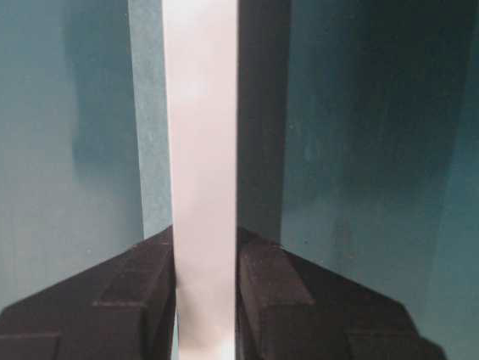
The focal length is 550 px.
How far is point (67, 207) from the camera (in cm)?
18.4
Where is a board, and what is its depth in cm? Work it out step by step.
Location: (201, 170)
Opposite edges: (171, 199), (236, 199)
Apparent span = 236 - 171 = 65 px
Real span ≈ 1.4 cm
Depth = focal length × real span / apparent span = 550 × 1.4 / 65 = 11.8 cm
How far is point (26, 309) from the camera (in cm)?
9.0
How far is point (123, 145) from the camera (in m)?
0.175
